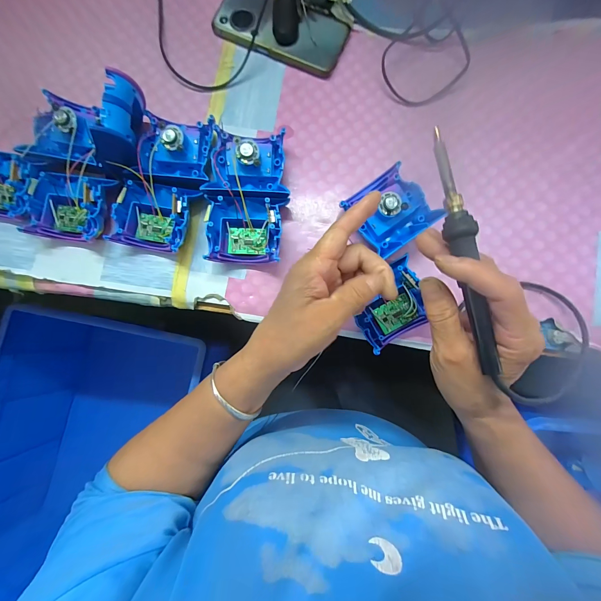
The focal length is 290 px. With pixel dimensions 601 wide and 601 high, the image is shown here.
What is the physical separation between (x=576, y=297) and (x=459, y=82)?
28.9 centimetres

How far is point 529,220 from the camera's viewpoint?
1.112 feet

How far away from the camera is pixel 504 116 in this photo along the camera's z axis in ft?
1.174

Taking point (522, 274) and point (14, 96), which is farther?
point (14, 96)

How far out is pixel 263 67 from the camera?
14.86 inches

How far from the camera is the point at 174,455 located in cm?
25.7

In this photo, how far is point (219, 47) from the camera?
38.4 cm

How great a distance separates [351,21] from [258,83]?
143 mm

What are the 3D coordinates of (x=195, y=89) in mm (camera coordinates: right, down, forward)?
(-134, -271, 377)

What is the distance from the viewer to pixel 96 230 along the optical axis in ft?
1.092

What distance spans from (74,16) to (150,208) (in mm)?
295

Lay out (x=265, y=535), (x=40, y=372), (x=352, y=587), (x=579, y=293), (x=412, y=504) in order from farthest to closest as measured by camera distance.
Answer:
1. (x=40, y=372)
2. (x=579, y=293)
3. (x=412, y=504)
4. (x=265, y=535)
5. (x=352, y=587)

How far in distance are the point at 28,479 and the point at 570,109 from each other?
1175 millimetres

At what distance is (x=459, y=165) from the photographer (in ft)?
1.160

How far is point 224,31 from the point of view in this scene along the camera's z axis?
0.374 m

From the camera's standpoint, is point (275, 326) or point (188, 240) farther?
point (188, 240)

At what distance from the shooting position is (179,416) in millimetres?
272

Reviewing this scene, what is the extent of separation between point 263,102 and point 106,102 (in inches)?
6.99

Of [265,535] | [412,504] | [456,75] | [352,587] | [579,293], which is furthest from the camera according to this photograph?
[456,75]

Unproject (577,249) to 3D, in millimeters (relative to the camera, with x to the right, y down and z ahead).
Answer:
(309, -56, 327)

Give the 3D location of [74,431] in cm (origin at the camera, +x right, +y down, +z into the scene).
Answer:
(-59.7, 34.6, 77.4)

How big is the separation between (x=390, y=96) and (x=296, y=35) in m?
0.142

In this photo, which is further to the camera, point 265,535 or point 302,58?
point 302,58
